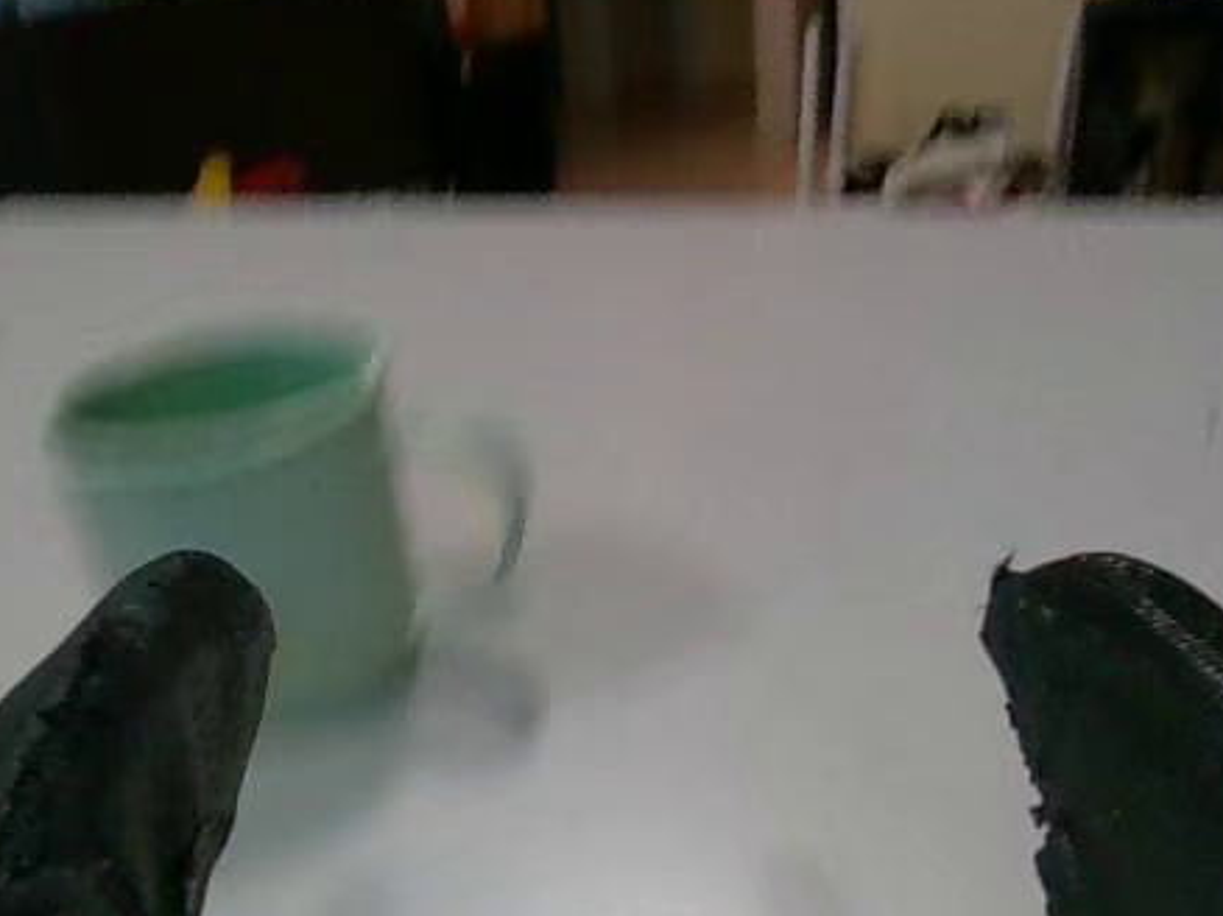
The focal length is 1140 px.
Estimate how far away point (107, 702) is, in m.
0.07
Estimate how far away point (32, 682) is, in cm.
7.4
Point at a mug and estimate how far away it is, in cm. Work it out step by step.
Pixel: (244, 448)
Edge pixels: (91, 546), (395, 503)
Apparent size = √((395 − 91)² + (546 − 503)²) = 307 px
Physical size ≈ 6.9 cm
Distance from the camera = focal length × physical size ÷ apparent size = 1140 × 6.9 ÷ 307 = 25.6 cm
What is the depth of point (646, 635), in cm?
29.7
